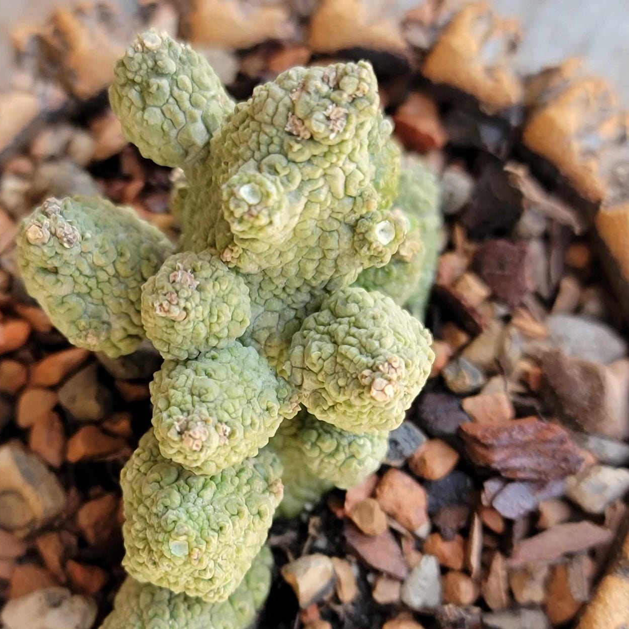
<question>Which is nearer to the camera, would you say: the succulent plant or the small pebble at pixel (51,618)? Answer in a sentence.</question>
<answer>Looking at the succulent plant and the small pebble at pixel (51,618), the camera sits closer to the succulent plant.</answer>
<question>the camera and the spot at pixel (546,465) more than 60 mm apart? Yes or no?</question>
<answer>yes</answer>
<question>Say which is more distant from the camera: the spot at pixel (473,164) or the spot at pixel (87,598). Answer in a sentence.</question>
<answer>Of the two, the spot at pixel (473,164) and the spot at pixel (87,598), the farther is the spot at pixel (473,164).</answer>
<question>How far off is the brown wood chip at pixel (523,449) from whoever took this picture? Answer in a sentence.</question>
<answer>The camera is separated from the brown wood chip at pixel (523,449) by 150 mm.</answer>
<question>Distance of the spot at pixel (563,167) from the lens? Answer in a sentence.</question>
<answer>The range from the camera to the spot at pixel (563,167) is 164 mm.</answer>
